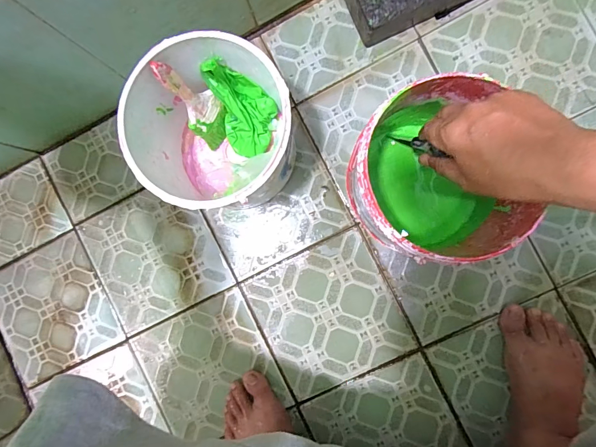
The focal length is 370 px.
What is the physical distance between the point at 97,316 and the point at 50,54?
0.393 m

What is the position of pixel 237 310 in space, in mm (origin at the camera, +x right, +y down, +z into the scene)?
(-95, 136, 567)

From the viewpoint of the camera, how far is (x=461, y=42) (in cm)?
54.6

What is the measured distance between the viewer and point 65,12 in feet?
1.219

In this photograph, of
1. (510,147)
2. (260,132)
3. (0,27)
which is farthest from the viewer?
(260,132)

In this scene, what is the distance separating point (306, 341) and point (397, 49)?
46.1cm

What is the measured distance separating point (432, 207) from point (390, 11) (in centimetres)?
26.9

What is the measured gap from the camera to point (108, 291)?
58.1 centimetres

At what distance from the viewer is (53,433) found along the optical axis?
0.263 metres

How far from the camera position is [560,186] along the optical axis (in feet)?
0.860

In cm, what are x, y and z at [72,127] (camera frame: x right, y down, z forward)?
(-35.8, -15.2, 56.1)

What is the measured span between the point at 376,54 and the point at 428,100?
17.3 centimetres

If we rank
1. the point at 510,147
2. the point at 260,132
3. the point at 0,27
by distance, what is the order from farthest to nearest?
the point at 260,132 → the point at 0,27 → the point at 510,147

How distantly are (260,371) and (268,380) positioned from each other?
0.018 m

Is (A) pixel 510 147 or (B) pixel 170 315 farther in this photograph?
(B) pixel 170 315

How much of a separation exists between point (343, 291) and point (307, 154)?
21.5 centimetres

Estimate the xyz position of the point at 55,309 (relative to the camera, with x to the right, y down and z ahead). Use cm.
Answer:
(-41.2, 14.5, 59.8)

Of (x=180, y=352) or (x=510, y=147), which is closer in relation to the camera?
(x=510, y=147)

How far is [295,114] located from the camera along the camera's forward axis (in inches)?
22.12

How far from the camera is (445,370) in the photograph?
1.784ft

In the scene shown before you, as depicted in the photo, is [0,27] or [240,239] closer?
[0,27]

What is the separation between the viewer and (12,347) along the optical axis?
60.1 centimetres

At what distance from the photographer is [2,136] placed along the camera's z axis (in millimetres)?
518
